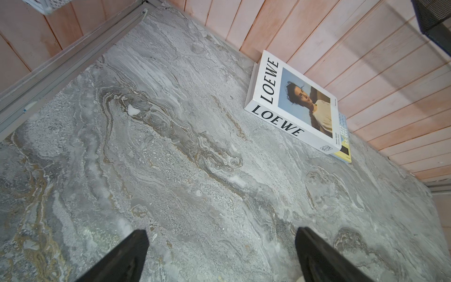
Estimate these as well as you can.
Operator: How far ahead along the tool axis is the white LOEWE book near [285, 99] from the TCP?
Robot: 0.324m
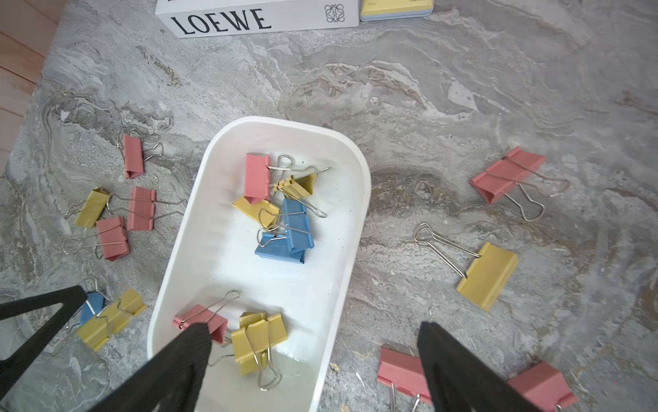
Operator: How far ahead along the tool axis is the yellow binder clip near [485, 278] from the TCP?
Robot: 0.092m
